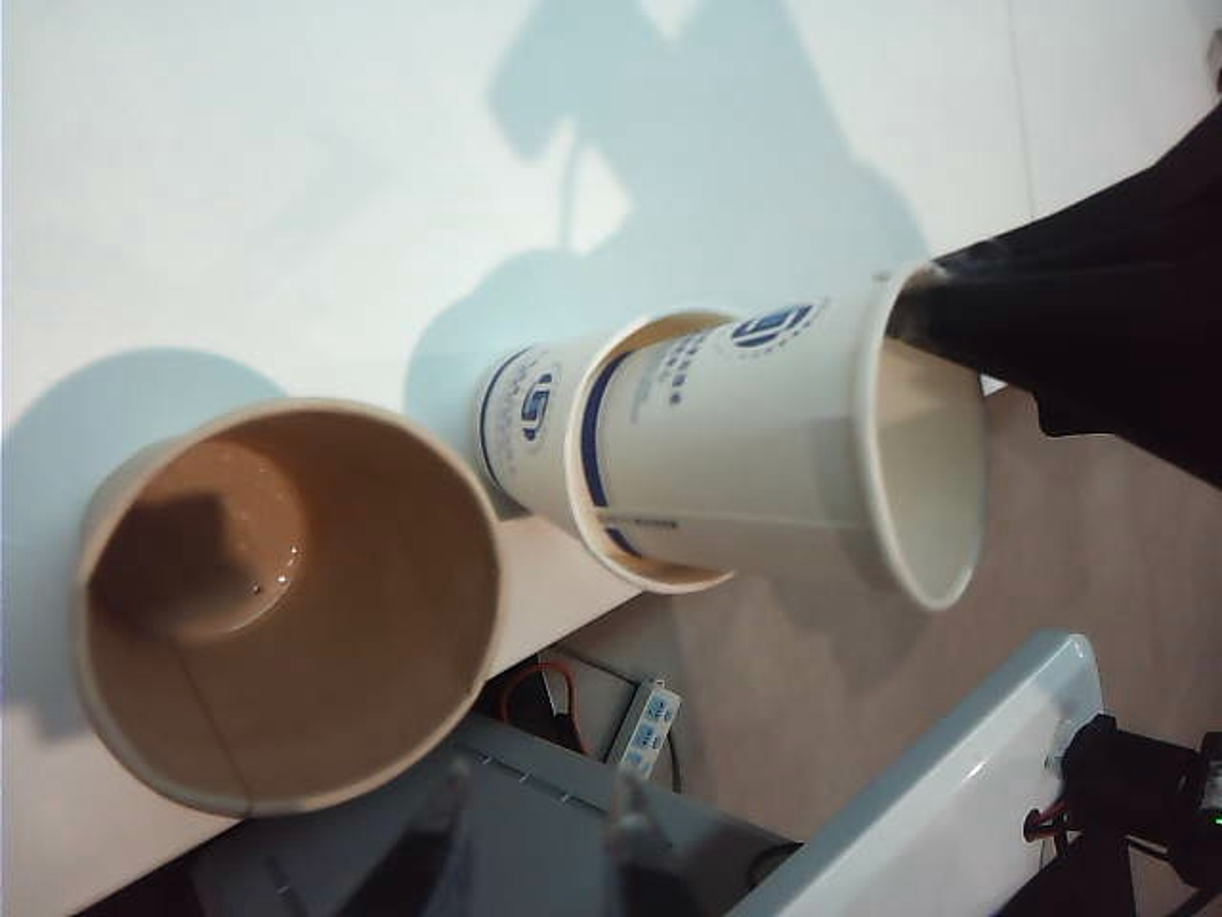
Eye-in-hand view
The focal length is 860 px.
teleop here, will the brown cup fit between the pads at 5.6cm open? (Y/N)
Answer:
N
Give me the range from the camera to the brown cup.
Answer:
23.9cm
